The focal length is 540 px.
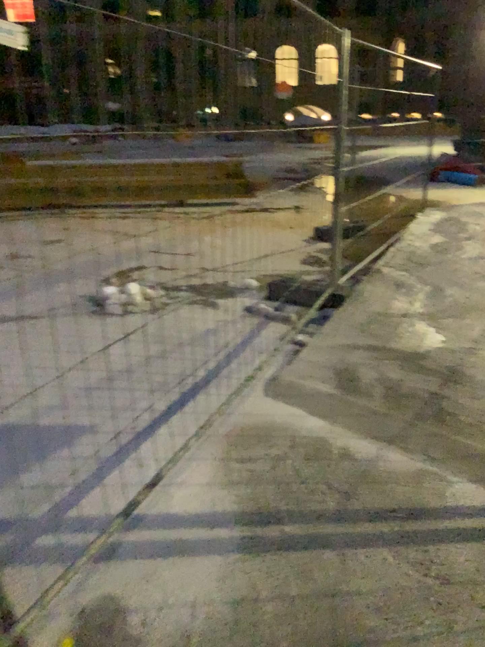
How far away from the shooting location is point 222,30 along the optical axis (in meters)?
2.07

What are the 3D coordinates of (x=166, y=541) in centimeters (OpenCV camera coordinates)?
(-26, 79, 188)

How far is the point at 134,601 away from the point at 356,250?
385 centimetres

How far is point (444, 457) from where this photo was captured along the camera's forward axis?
7.60ft

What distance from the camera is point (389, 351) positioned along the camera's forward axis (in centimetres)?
327

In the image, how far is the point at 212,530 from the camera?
193 centimetres

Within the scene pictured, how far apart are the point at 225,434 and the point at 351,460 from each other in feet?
1.96

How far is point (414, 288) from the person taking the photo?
427 centimetres

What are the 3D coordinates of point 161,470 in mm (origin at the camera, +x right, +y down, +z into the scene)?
(-337, 649, 2270)

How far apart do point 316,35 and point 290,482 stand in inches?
103

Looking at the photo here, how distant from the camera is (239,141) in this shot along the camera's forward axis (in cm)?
238

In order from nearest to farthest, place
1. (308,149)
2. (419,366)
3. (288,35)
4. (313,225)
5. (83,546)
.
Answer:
(83,546)
(288,35)
(419,366)
(308,149)
(313,225)

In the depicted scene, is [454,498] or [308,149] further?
[308,149]

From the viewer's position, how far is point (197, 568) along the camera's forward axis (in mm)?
1767

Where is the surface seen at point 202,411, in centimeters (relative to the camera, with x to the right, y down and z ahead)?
(-20, 49, 274)

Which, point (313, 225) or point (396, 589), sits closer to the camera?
point (396, 589)

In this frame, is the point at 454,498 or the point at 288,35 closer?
the point at 454,498

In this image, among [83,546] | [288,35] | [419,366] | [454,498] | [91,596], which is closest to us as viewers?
[91,596]

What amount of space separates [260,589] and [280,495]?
0.47 m

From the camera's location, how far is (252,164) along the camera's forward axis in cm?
256

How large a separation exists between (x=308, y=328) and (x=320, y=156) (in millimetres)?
1147

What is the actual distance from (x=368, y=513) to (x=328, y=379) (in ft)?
3.46

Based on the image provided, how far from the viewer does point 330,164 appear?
3.83m
